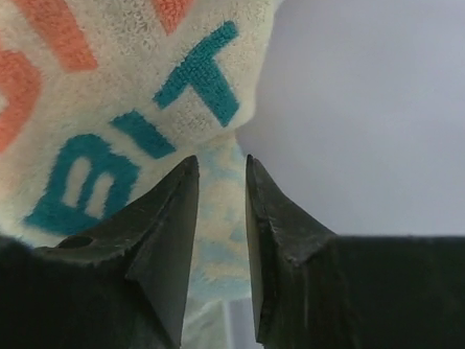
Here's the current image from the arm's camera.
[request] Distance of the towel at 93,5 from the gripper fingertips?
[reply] about 7.2 centimeters
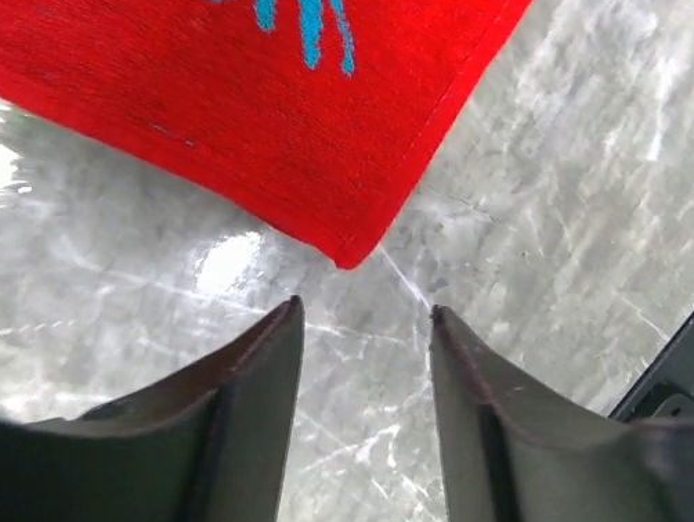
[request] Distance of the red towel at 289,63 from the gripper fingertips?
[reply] about 7.5 centimeters
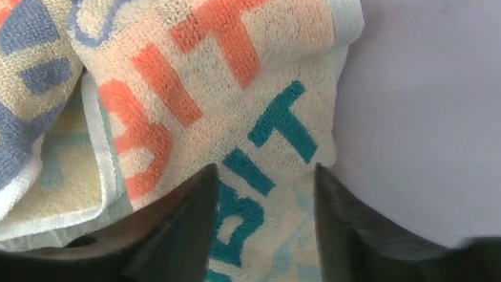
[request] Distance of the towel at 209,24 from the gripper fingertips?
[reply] about 6.1 centimeters
